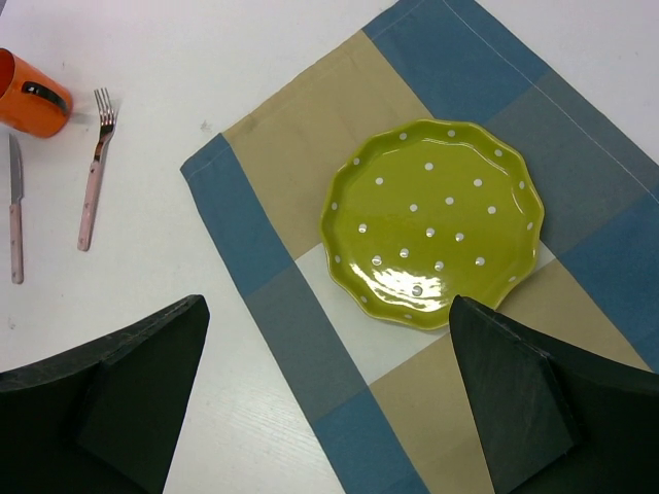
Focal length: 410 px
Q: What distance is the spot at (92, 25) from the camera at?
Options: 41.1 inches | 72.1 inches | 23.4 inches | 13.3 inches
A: 23.4 inches
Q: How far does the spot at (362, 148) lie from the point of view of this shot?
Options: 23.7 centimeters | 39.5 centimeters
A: 39.5 centimeters
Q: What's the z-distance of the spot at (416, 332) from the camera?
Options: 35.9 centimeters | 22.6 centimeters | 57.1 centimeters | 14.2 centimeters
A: 35.9 centimeters
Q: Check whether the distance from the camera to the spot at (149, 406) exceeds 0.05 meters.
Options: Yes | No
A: Yes
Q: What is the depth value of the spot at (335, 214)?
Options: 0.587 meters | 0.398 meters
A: 0.398 meters
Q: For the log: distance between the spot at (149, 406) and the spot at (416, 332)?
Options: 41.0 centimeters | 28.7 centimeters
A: 28.7 centimeters
